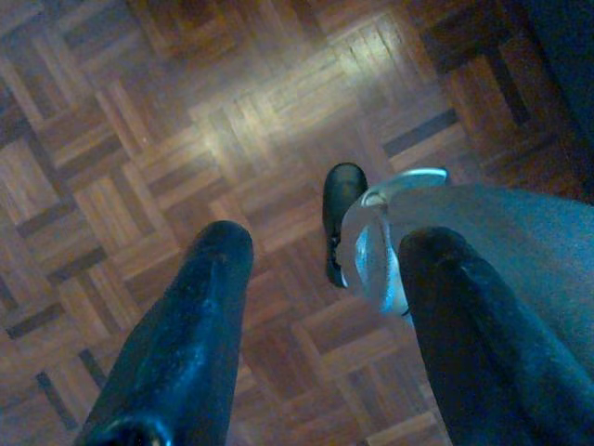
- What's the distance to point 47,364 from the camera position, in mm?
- 696 millimetres
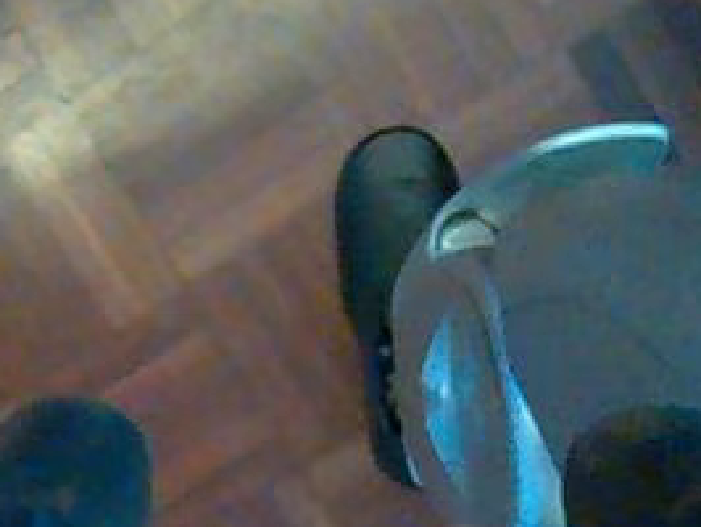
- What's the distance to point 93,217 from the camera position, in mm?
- 626 millimetres
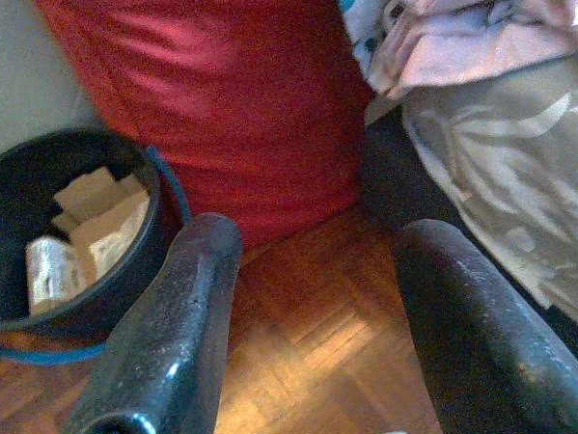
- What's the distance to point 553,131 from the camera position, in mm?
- 340 millimetres
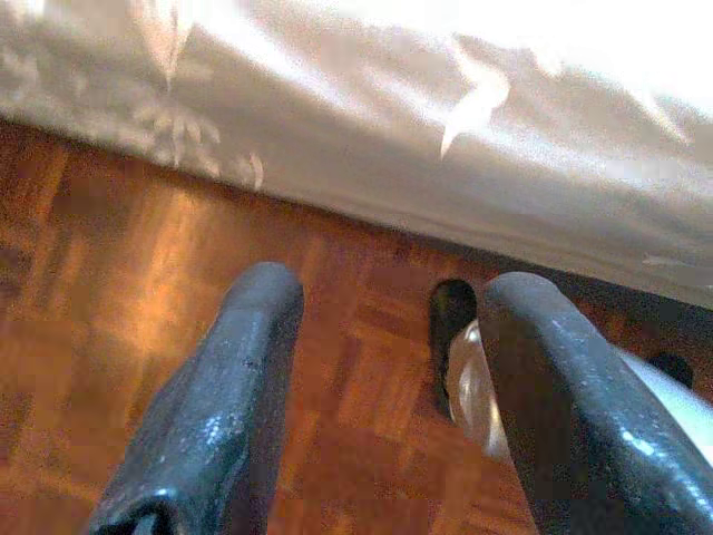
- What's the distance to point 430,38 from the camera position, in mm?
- 242 millimetres
